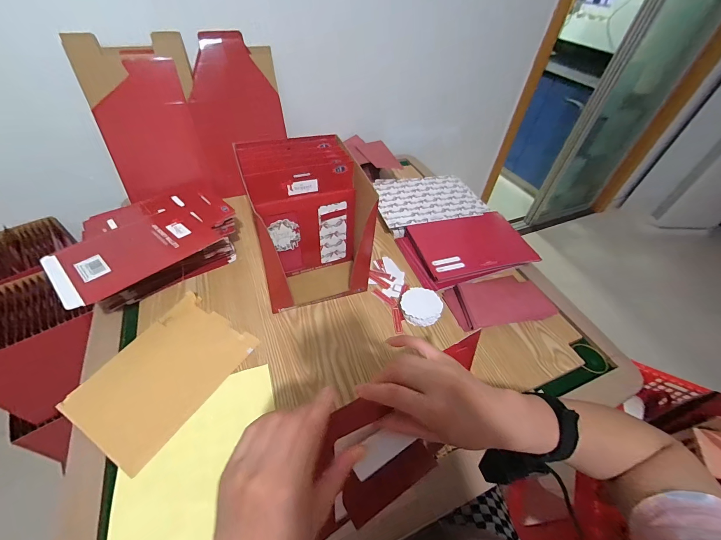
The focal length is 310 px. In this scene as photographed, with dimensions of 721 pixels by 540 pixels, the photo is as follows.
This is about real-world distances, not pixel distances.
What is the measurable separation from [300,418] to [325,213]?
40.8cm

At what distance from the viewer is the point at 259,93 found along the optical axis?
2.514 feet

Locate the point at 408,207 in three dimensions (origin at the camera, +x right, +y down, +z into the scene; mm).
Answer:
(120, -159, 776)

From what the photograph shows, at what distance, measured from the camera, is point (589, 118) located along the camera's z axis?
1496mm

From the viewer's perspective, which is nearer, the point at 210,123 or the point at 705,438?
the point at 705,438

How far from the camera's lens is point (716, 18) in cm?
127.0

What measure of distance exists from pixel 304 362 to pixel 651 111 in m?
1.87

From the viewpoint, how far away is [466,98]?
118.7 cm

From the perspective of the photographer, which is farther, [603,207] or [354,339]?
[603,207]

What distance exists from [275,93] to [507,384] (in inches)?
32.95

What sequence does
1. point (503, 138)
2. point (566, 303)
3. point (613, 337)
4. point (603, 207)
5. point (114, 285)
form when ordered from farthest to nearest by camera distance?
1. point (603, 207)
2. point (613, 337)
3. point (503, 138)
4. point (566, 303)
5. point (114, 285)

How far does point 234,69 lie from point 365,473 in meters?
0.86

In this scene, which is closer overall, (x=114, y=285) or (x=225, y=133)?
(x=114, y=285)

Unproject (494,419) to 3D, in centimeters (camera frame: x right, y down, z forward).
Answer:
(11.3, 12.7, 25.9)

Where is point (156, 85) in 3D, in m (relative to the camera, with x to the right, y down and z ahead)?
(-0.459, -0.415, 0.688)

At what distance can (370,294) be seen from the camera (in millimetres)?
630

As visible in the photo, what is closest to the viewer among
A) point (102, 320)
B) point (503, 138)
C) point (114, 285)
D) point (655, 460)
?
point (655, 460)

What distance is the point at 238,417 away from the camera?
17.92 inches

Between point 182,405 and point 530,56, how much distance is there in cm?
137.8

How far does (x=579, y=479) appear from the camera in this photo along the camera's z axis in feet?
1.05

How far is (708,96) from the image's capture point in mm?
1441

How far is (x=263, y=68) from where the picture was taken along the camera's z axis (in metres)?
0.75

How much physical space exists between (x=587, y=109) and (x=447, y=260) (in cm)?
147.3
